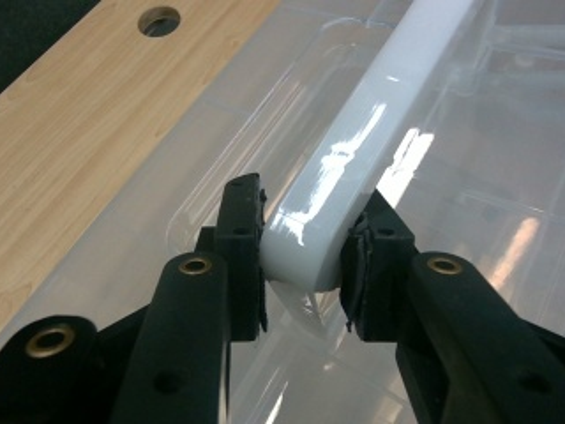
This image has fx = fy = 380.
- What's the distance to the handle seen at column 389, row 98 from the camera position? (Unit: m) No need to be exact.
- Maybe 0.10 m.
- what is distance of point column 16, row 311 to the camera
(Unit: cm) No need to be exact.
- Roughly 31 cm from the viewpoint.
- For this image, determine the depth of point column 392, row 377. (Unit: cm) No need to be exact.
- About 28 cm from the camera.
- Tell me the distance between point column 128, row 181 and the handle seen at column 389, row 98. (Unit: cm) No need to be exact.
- Roughly 30 cm.
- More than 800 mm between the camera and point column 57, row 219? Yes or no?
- No.
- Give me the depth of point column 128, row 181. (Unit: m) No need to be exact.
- Approximately 0.35 m.
